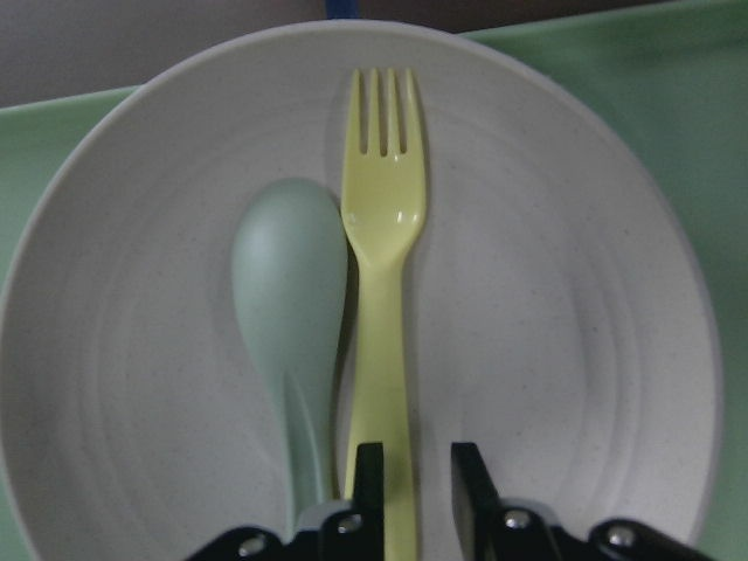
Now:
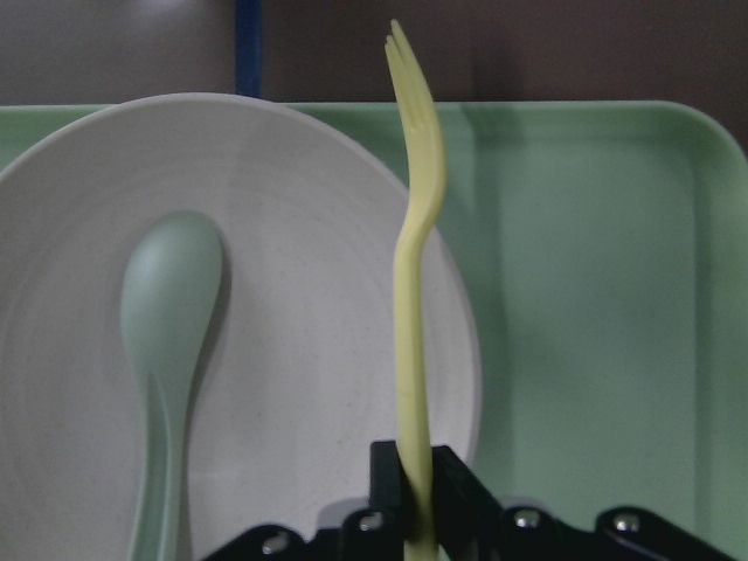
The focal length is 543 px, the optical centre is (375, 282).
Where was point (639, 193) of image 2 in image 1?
out of view
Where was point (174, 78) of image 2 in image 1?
[245, 27]
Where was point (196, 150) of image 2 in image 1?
[293, 102]
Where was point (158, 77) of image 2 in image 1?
[226, 29]
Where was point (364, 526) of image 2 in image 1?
on the gripper
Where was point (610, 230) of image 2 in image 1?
out of view
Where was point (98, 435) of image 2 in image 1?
[229, 456]
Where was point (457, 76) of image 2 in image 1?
out of view
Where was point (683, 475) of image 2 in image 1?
out of view
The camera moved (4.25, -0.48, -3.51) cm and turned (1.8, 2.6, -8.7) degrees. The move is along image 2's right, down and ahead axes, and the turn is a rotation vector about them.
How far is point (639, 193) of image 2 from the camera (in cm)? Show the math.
In image 1: out of view, so can't triangulate
Depth ≈ 20.7 cm
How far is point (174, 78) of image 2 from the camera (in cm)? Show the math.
In image 1: (245, 27)
Lens distortion: small
Corrected for the turn = (245, 27) rotated by (-1.8, -2.6, 8.7) degrees = (260, 27)
Parallax in x = 260 − 174 = 86 px
Pixels from centre = 260 − 375 = -115 px
Depth = (focal length × move right − pixels from centre × move ahead) ÷ parallax = (543 × 4.25 − (-115) × (-3.51)) ÷ 86 = (2307.75 − 403.65) ÷ 86 = 1904.1 ÷ 86 = 22.1 cm
